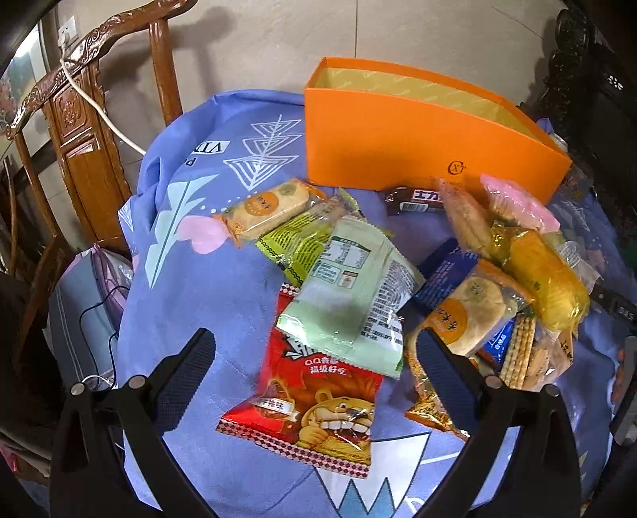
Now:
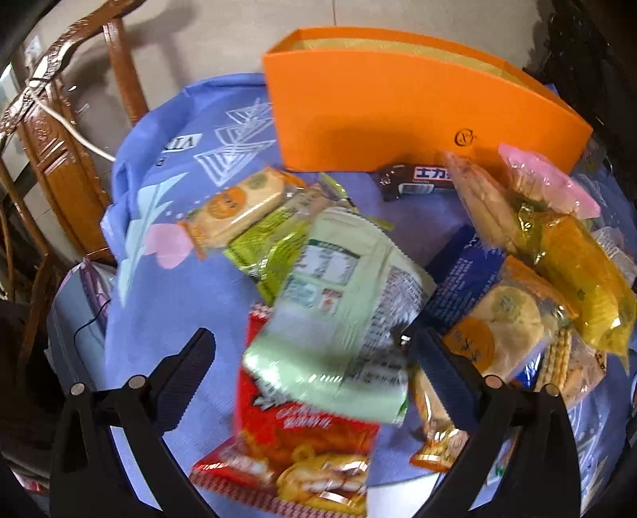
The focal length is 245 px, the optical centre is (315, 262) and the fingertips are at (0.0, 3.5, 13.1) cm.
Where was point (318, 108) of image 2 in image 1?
[342, 136]
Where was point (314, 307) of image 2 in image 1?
[337, 283]
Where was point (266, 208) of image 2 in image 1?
[294, 212]
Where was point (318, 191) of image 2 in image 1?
[336, 202]
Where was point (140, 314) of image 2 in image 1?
[172, 291]
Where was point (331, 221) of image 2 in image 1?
[349, 225]
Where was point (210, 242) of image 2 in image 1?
[245, 235]
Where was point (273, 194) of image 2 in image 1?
[300, 201]
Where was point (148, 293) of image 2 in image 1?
[181, 273]
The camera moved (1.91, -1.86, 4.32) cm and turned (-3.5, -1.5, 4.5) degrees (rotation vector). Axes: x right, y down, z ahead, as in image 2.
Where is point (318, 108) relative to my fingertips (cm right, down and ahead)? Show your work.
Same point in image 1: (342, 136)
Lens distortion: too large to triangulate
Depth by eye ≈ 15.7 cm
Right of the camera ≈ 0.2 cm
Down from the camera ≈ -11.5 cm
Offset = (right, down, depth) - fingertips = (0.2, -11.5, 15.7) - (0.0, 3.5, 13.1) = (0.2, -15.0, 2.6) cm
Is that point where the fingertips would close? no
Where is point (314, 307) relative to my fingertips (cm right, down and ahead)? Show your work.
Same point in image 1: (337, 283)
Lens distortion: small
With the camera's turn undone = (337, 283) rotated by (3.5, 1.5, -4.5) degrees = (344, 266)
Parallax in y = 266 - 307 = -41 px
Pixels from centre = 266 - 262 = 4 px
Depth = (focal length · move down - pixels from centre · move ahead) / parallax = (245 · (-1.86) - 4 · 4.32) / (-41) = (-455.7 - 17.28) / (-41) = -472.98 / (-41) = 11.5 cm
Right of the camera = (x - centre x) · depth / focal length = (314 - 315) · 11.5 / 245 = 0.0 cm
Down from the camera = (y - centre y) · depth / focal length = (307 - 262) · 11.5 / 245 = 2.1 cm
Offset = (right, down, depth) - fingertips = (0.0, 2.1, 11.5) - (0.0, 3.5, 13.1) = (0.0, -1.4, -1.6) cm
Is that point where the fingertips would close? maybe
